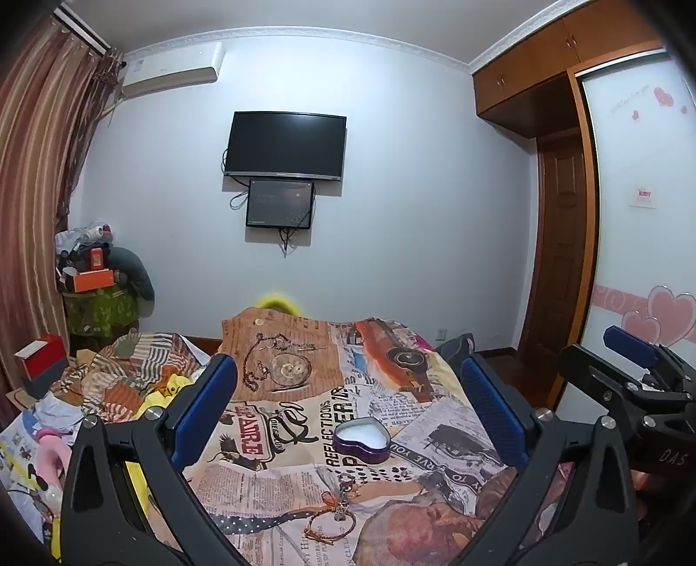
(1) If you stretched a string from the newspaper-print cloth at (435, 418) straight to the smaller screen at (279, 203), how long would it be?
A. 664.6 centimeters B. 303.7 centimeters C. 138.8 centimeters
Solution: C
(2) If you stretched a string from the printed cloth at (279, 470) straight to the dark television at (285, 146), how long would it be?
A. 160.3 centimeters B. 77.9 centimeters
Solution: A
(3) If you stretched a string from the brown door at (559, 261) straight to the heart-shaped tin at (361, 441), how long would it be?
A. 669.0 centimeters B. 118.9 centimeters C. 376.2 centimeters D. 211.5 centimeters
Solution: D
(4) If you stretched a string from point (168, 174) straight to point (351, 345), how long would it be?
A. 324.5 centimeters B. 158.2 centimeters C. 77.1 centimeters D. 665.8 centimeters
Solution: B
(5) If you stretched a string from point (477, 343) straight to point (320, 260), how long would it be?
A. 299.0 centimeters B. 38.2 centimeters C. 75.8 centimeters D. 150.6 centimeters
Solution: D
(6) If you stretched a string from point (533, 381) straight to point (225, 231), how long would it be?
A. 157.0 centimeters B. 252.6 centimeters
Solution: B
